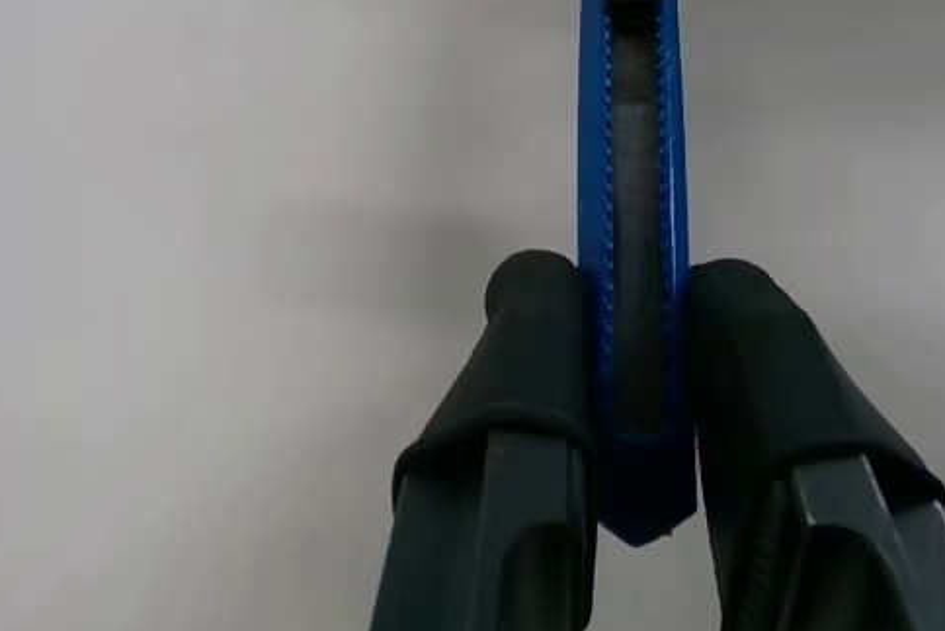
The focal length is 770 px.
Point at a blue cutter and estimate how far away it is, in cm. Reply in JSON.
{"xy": [631, 133], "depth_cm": 10.1}
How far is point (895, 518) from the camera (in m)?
0.062
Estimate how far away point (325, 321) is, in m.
0.132
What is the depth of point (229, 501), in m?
0.114
